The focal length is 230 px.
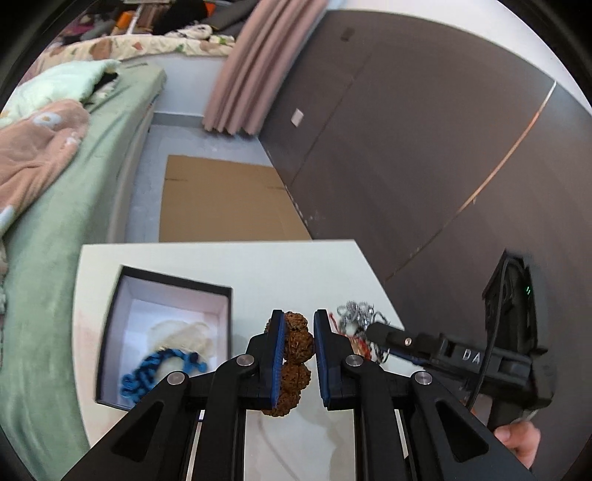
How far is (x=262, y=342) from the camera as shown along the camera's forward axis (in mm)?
88

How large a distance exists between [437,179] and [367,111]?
0.43 meters

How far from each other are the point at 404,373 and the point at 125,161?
0.86 meters

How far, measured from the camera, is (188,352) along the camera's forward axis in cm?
17.4

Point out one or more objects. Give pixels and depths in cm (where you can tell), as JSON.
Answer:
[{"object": "blue braided bracelet", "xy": [147, 374]}, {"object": "brown knobbly bead bracelet", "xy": [296, 348]}, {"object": "white table", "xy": [221, 266], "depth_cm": 26.6}, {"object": "open black box", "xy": [176, 282], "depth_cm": 17.6}, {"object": "dark wall panel", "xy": [407, 147], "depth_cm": 64.2}]

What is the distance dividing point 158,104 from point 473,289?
1.87 metres

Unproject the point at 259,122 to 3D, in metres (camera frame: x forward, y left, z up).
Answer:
(1.397, 0.271, 0.955)

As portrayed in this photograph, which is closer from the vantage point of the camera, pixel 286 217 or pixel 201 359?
pixel 201 359

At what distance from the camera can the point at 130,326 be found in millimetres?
170

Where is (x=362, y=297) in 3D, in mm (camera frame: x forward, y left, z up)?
(340, -100, -62)

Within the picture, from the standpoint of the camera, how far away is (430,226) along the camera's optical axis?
0.61 meters

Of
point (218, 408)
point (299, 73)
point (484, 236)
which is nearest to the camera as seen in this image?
point (218, 408)

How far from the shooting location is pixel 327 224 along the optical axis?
3.276 feet

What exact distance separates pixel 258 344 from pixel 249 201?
105.2 cm

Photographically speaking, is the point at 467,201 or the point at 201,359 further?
the point at 467,201

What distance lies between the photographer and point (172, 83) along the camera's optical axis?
96.8cm

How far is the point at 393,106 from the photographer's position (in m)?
0.65

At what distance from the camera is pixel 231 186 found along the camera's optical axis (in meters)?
1.07
